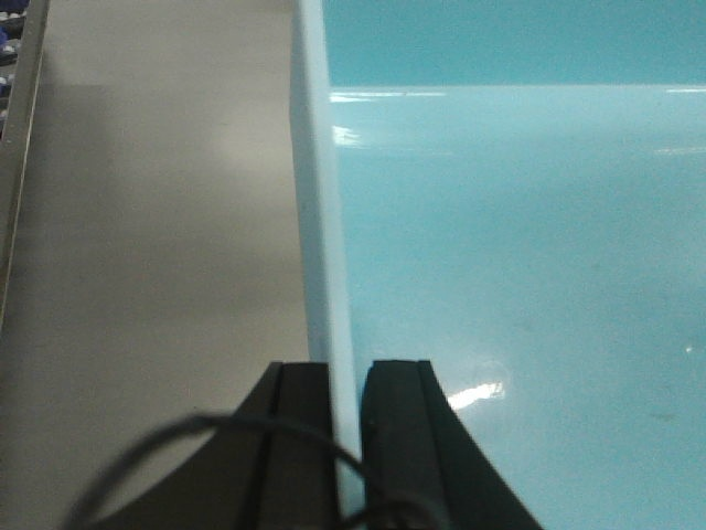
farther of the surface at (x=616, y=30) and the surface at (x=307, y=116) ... the surface at (x=616, y=30)
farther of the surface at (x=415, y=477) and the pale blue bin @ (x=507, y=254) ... the pale blue bin @ (x=507, y=254)
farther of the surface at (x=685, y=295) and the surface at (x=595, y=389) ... the surface at (x=685, y=295)
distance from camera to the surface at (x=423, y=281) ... 184 mm
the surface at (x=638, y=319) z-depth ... 204 mm
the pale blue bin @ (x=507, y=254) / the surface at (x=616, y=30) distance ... 101 mm
